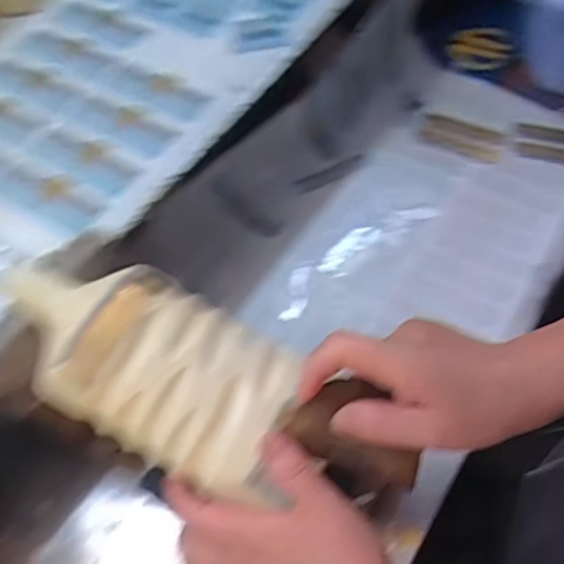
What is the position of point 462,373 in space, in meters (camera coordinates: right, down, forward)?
(0.099, 0.050, 0.317)

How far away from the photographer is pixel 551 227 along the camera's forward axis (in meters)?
0.566

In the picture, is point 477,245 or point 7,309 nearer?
point 7,309

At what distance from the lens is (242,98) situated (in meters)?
0.526

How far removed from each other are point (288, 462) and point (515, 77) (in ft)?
1.805

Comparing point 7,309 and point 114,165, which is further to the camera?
point 114,165

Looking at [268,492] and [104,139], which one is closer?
[268,492]

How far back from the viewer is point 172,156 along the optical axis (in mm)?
495

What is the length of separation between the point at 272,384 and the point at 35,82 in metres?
0.362

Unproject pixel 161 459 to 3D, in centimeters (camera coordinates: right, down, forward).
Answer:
(-7.2, 10.8, 37.0)

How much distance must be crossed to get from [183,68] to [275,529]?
0.386 meters

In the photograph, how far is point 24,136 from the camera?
53.1 centimetres

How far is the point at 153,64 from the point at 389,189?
23.9 centimetres

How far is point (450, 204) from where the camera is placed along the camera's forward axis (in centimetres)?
59.4

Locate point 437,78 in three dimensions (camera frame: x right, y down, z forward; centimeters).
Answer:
(17.8, -22.9, 69.9)

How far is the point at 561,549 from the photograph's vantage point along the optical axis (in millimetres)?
286

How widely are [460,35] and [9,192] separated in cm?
52.1

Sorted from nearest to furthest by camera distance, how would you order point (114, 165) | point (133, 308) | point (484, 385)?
point (484, 385) < point (133, 308) < point (114, 165)

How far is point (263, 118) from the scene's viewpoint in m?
0.570

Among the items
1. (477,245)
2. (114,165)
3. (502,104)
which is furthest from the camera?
(502,104)

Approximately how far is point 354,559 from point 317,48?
17.66 inches

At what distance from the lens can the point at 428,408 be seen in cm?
31.5

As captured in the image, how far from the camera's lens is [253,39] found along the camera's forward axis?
56.8 centimetres
